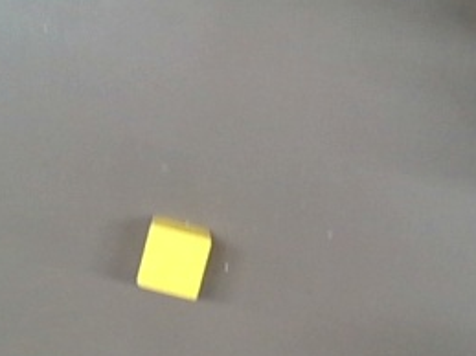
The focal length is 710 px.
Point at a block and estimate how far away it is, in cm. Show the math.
Pixel: (177, 255)
Opposite edges: (166, 295), (184, 222)
Apparent span = sqrt((184 - 166)^2 + (295 - 222)^2) = 75 px
Real span ≈ 6.0 cm
Distance = focal length * real span / apparent span = 710 * 6.0 / 75 = 56.8 cm
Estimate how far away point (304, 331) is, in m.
0.621
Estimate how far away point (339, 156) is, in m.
0.602
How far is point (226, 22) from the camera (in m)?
0.587
